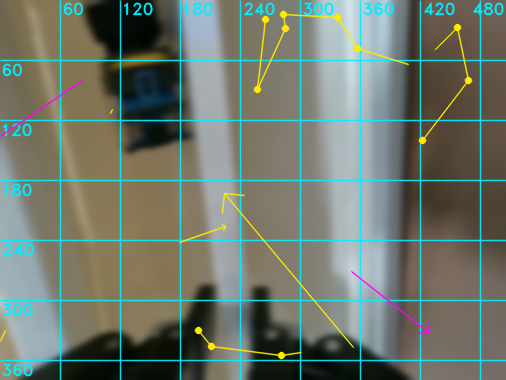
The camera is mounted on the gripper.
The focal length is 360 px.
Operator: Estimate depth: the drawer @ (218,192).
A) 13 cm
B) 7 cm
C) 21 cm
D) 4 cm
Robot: A
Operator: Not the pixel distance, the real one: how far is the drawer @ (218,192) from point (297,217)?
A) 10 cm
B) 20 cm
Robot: A
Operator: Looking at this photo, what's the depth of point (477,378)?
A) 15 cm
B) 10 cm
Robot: A
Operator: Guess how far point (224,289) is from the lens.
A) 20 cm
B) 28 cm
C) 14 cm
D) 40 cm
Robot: C
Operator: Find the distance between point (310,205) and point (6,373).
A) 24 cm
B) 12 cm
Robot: A
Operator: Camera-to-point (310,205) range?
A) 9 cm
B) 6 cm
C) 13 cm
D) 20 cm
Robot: D
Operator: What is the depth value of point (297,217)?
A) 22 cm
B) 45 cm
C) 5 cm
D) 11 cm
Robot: A
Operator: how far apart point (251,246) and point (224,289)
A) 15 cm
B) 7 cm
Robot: A
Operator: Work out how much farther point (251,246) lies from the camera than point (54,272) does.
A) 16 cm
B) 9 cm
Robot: A
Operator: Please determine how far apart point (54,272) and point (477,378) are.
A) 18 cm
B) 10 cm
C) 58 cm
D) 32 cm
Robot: A
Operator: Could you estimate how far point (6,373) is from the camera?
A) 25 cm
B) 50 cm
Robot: A
